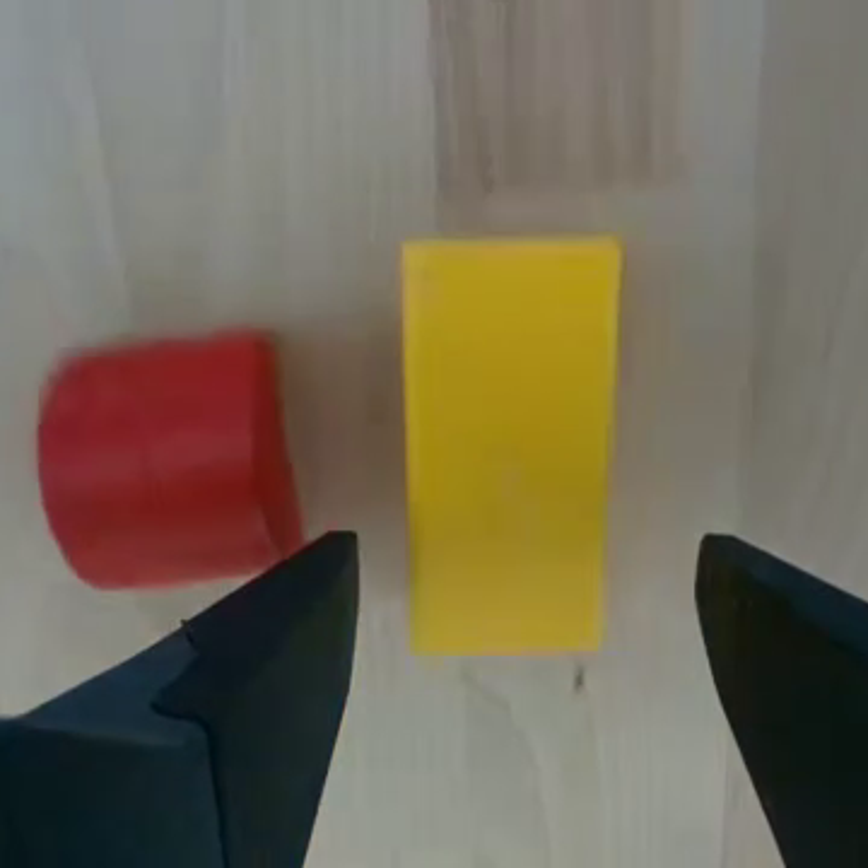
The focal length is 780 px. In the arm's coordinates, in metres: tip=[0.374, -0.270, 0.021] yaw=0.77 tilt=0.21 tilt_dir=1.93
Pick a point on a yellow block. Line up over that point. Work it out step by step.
Yellow block: at (509, 442)
Where the gripper would land: (516, 565)
Error right in the image: about -0.001 m
Error up in the image: about 0.018 m
Image right, in the arm's axes = (cos(yaw), sin(yaw)) = (cos(0.77), sin(0.77)) = (0.718, 0.696)
Image up, in the arm's axes = (-sin(yaw), cos(yaw)) = (-0.696, 0.718)
Move = error right * image right + error up * image up = -0.001 * (0.718, 0.696) + 0.018 * (-0.696, 0.718) = (-0.013, 0.012) m
Target = tip + move = (0.374, -0.270) + (-0.013, 0.012) = (0.361, -0.258) m
Distance to move = sqrt((-0.013)^2 + 0.012^2) = 0.018 m
Lined up before moving (within 0.02 m)? 0.018 < 0.02, so yes
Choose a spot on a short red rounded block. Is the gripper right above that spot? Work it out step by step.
Short red rounded block: at (165, 456)
Where the gripper would land: (516, 565)
Error right in the image: about -0.050 m
Error up in the image: about 0.015 m
Image right, in the arm's axes = (cos(yaw), sin(yaw)) = (cos(0.77), sin(0.77)) = (0.718, 0.696)
Image up, in the arm's axes = (-sin(yaw), cos(yaw)) = (-0.696, 0.718)
Move = error right * image right + error up * image up = -0.050 * (0.718, 0.696) + 0.015 * (-0.696, 0.718) = (-0.046, -0.024) m
Target = tip + move = (0.374, -0.270) + (-0.046, -0.024) = (0.328, -0.294) m
Distance to move = sqrt((-0.046)^2 + (-0.024)^2) = 0.052 m
Lined up (within 0.02 m)? 0.052 >= 0.02, so no
